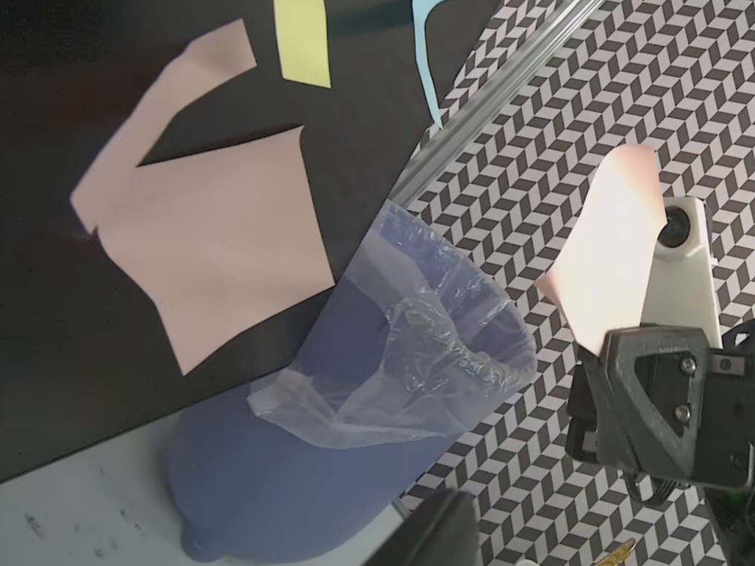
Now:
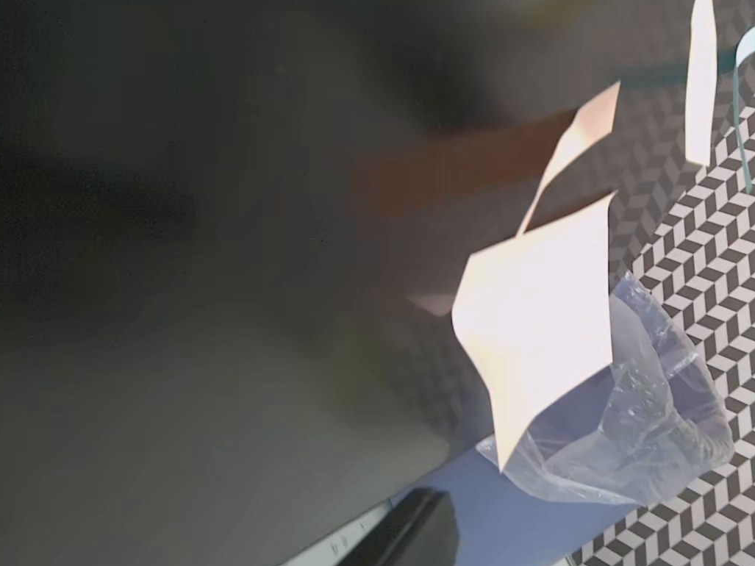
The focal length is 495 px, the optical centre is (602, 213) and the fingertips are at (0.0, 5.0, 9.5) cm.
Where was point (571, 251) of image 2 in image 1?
[257, 180]
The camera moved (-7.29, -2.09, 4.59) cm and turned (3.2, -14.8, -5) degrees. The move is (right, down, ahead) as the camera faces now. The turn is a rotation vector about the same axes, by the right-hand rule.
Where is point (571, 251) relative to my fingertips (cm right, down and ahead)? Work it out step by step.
Match in image 1: (257, 180)
Lens distortion: small
With the camera's turn undone = (257, 180) rotated by (-3.2, 14.8, 5) degrees = (424, 189)
Disparity in x = 424 − 571 = -147 px
Pixels from centre = 424 − 602 = -178 px
Depth = (focal length × move right − pixels from centre × move ahead) / disparity = (495 × (-7.29) − (-178) × 4.59) / (-147) = (-3608.55 − (-817.02)) / (-147) = -2791.53 / (-147) = 19.0 cm
Right of the camera = (x − centre x) × depth / focal length = (571 − 602) × 19.0 / 495 = -1.2 cm
Down from the camera = (y − centre y) × depth / focal length = (251 − 213) × 19.0 / 495 = 1.5 cm
Offset = (right, down, depth) − fingertips = (-1.2, 1.5, 19.0) − (0.0, 5.0, 9.5) = (-1.2, -3.5, 9.5) cm
Is that point where the fingertips would close? no
